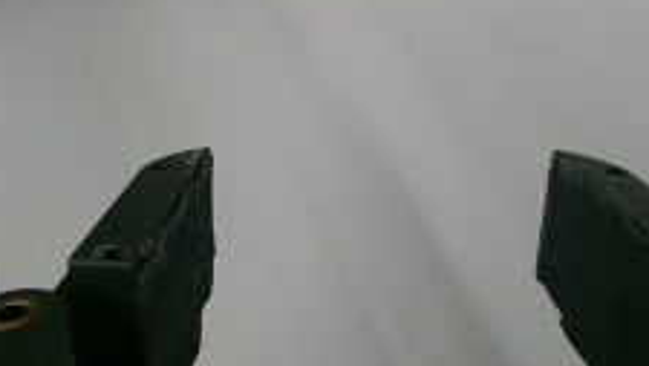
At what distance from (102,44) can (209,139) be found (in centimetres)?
7.2

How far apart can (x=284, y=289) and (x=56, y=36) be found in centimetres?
15.6

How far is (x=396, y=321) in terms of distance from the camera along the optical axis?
0.18m

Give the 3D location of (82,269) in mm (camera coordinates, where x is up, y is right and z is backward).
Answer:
(-10, -27, -70)

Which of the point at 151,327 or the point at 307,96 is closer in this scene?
the point at 151,327

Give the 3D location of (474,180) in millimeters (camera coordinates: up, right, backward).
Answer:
(1, 47, -200)

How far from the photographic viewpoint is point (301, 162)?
21.4 cm

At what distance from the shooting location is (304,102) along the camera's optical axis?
22.5 centimetres

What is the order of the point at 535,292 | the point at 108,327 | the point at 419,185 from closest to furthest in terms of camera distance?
the point at 108,327 → the point at 535,292 → the point at 419,185

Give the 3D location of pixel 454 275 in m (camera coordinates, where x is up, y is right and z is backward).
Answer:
(-0.027, 0.038, -0.188)

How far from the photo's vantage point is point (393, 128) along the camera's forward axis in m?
0.21

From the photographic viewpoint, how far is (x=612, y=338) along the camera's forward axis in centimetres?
8.3

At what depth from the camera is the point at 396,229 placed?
19.7cm

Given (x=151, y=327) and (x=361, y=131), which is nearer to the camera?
(x=151, y=327)

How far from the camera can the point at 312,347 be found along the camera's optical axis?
0.611 feet

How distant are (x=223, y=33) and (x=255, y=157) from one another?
60 millimetres

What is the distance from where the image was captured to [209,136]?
226mm

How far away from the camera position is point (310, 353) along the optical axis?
0.18 meters

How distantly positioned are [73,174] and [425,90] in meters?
0.13

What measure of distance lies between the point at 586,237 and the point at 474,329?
0.317 ft

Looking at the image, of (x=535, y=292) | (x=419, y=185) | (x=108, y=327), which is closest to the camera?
(x=108, y=327)

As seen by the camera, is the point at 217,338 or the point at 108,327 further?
the point at 217,338

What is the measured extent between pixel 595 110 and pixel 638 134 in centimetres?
1.5
